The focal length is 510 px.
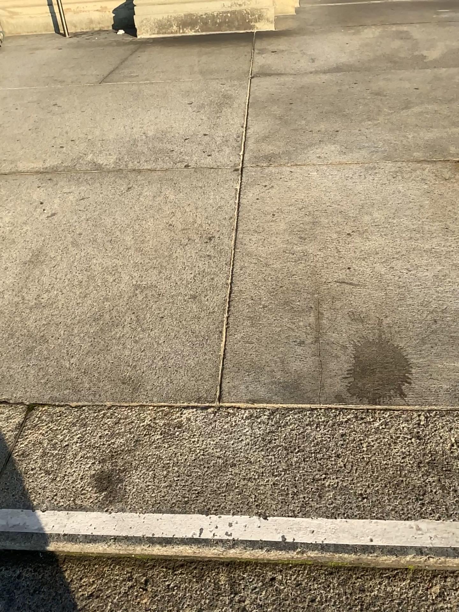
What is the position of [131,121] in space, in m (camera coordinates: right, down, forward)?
(-0.55, -1.02, 2.90)

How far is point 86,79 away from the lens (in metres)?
3.75

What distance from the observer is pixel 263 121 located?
9.10ft

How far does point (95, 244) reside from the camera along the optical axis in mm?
1876

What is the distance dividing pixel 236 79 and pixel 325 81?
2.00 feet

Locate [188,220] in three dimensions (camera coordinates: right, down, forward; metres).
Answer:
(-0.15, -0.31, 1.97)

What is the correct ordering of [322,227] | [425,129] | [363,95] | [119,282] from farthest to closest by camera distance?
[363,95], [425,129], [322,227], [119,282]

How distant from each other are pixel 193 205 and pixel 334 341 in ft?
3.07

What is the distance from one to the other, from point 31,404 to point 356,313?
93cm

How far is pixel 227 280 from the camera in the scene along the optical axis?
166cm

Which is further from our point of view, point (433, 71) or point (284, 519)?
point (433, 71)

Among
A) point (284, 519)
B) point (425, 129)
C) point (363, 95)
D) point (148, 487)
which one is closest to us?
point (284, 519)

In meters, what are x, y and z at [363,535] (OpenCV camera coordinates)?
(0.26, 0.45, 0.98)

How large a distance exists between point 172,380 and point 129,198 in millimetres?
1075

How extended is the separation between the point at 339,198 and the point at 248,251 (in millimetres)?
514

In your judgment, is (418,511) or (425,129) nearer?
(418,511)

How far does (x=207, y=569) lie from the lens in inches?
42.8

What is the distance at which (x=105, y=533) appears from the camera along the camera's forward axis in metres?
1.02

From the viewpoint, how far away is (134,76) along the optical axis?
3.71 meters

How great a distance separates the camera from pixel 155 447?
117 centimetres

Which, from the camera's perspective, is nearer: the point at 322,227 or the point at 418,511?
the point at 418,511

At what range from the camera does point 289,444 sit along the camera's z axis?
1153 mm

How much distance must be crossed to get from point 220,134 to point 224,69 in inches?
51.9
